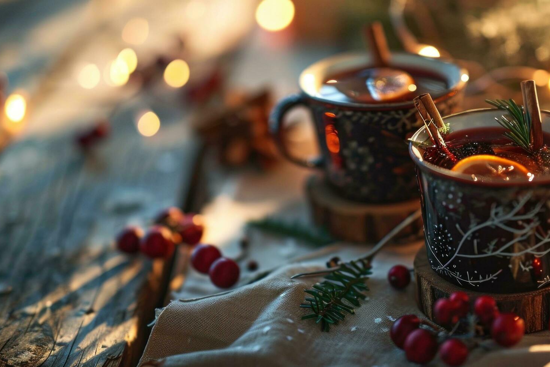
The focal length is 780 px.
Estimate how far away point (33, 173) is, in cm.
65.0
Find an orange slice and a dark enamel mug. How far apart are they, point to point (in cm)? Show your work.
Orange slice: at (488, 165), depth ~ 39.4 cm
Dark enamel mug: at (516, 214), depth ~ 38.1 cm
Gap in the image plane ~ 2.7 cm
Depth gap = 39.4 - 38.1 = 1.3 cm
Straight-line distance = sqrt(gap in the image plane**2 + depth gap**2) = sqrt(2.7**2 + 1.3**2) = 3.0 cm
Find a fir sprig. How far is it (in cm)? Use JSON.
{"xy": [293, 230], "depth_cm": 55.2}
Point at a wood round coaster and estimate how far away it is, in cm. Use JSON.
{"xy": [507, 302], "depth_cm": 40.6}
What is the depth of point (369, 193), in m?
0.53
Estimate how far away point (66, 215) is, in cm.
59.1
